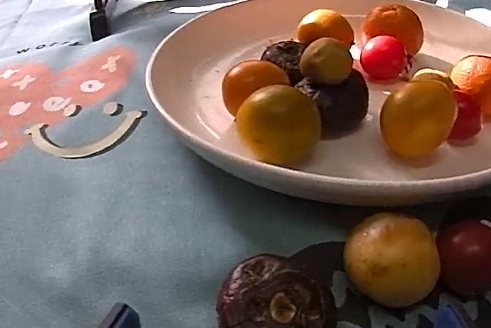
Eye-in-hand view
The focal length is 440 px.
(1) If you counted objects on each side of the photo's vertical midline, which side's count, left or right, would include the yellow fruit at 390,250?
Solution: right
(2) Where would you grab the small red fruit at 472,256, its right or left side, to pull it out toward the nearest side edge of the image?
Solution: right
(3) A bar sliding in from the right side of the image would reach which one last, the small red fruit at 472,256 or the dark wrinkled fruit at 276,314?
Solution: the dark wrinkled fruit
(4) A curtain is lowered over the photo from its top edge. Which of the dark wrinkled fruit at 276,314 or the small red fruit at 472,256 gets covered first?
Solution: the small red fruit
